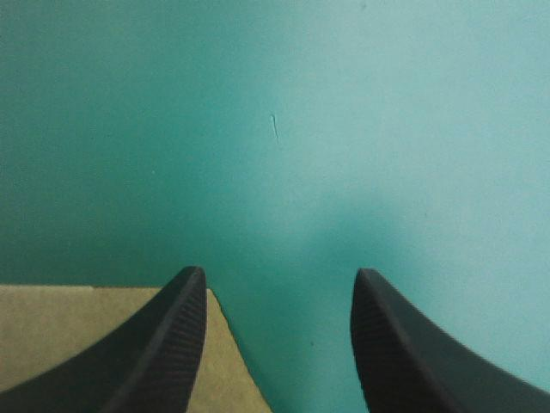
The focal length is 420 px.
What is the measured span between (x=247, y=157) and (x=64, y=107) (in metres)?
0.133

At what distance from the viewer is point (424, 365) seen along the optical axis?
0.074 meters

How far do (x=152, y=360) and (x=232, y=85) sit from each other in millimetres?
222

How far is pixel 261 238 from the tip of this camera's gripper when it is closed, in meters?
0.141

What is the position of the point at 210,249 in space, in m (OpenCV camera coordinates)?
(-0.040, 0.039, 0.268)

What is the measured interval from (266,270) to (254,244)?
1.7cm

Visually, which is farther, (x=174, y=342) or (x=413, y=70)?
(x=413, y=70)

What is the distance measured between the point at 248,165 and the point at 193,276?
0.530 ft

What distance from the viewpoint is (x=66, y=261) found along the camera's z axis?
0.282 meters

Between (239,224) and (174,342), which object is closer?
(174,342)

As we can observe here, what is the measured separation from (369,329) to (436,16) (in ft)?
0.712

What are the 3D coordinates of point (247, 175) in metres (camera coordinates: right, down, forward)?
(-0.017, -0.007, 0.268)

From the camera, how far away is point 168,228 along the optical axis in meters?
0.273

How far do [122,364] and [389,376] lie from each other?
0.175ft

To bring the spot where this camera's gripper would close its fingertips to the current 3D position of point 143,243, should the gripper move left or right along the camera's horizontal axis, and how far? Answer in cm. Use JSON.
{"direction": "left", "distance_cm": 8.6}

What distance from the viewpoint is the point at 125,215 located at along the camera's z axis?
279 mm

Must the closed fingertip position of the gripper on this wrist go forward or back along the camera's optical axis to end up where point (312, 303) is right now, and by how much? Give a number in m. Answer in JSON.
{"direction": "forward", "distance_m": 0.132}

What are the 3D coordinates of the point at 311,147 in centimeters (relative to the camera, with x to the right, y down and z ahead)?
(2.3, -2.4, 26.2)

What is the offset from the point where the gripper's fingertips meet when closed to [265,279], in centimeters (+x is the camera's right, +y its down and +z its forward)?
(-0.6, 2.5, 13.8)

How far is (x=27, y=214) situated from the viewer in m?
0.289

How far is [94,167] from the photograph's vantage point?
0.285 m

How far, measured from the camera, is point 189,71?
28.2cm

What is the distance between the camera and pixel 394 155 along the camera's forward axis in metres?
0.253

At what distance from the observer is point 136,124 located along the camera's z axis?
0.929ft

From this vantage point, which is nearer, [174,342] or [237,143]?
[174,342]
